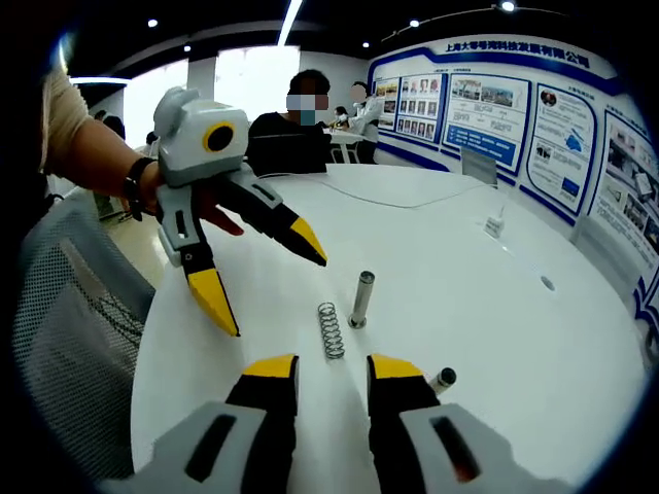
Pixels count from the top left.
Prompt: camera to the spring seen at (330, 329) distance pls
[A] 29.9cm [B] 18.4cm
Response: B

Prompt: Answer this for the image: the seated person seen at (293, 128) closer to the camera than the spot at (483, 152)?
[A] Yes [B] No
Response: A

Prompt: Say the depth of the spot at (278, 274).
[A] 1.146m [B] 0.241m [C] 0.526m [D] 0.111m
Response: B

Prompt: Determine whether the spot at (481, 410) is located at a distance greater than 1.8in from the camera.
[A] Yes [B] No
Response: A

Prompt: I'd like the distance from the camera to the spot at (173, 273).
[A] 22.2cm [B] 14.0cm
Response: A

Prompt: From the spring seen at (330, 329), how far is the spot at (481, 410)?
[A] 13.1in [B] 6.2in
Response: B

